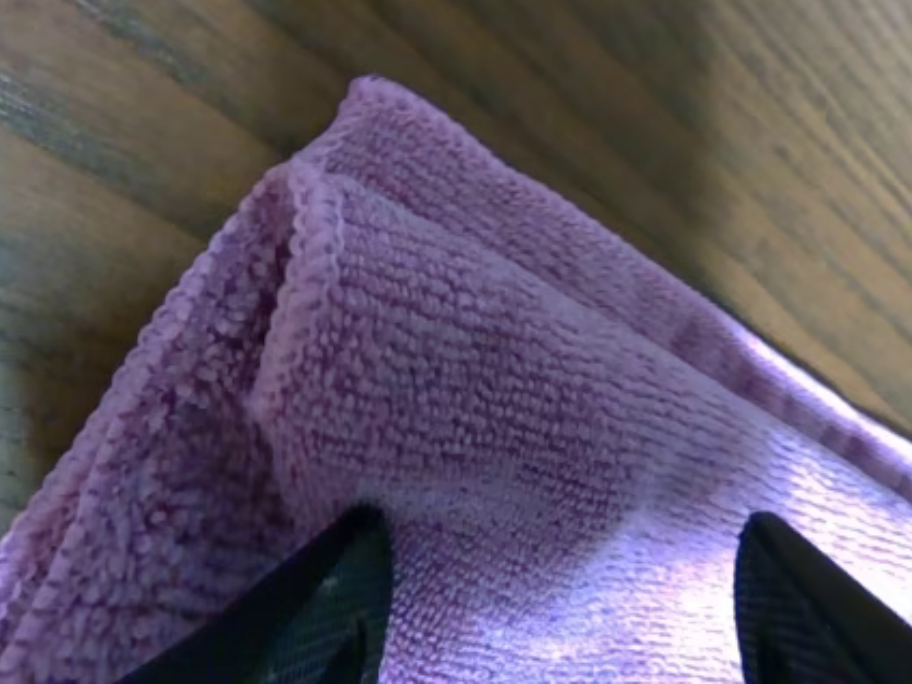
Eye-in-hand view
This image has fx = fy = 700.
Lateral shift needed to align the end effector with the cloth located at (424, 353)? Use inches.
left by 0.7in
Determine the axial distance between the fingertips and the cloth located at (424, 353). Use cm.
1.0cm
